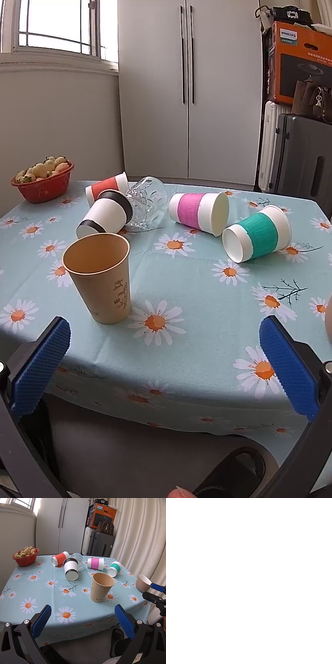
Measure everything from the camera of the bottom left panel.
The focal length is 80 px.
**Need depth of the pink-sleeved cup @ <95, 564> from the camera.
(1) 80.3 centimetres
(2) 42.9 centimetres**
2

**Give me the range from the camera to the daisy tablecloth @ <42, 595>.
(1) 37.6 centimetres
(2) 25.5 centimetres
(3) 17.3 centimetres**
2

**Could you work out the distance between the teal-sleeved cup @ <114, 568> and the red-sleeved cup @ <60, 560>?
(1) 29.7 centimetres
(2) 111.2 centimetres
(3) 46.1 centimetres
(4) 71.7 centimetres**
1

